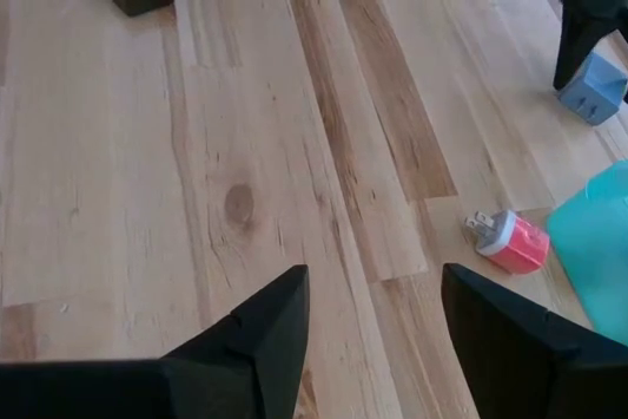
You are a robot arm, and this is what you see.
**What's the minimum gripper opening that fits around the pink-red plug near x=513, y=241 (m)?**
Approximately 0.035 metres.

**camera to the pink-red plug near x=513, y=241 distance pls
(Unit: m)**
Approximately 0.238 metres.

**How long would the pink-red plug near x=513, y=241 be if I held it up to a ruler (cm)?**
Approximately 5.2 centimetres.

